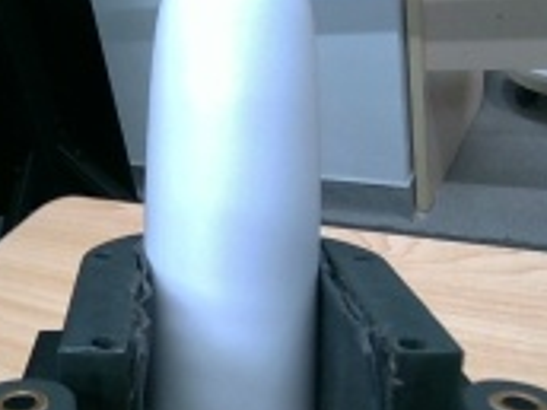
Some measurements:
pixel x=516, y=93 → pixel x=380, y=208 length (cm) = 65.2
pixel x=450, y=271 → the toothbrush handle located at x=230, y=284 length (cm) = 35.3
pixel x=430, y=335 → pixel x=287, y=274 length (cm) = 2.2
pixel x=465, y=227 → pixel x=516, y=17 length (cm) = 41.9
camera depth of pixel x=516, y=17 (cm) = 125.1
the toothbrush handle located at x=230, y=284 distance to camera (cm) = 9.0
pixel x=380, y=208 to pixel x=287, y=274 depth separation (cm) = 146.2
